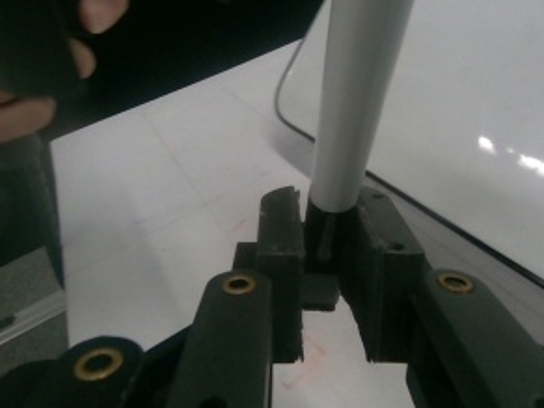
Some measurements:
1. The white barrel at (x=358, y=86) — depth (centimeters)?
Depth: 6.5 centimeters.
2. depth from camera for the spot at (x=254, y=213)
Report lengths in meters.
Approximately 0.283 meters.
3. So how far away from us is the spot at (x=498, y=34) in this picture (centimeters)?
19.1 centimeters from the camera.
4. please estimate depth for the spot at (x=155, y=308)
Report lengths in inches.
Somewhere near 9.4 inches.
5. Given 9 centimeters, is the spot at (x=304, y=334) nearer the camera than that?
no
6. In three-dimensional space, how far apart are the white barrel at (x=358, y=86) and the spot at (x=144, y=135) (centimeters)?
About 39.0 centimeters.
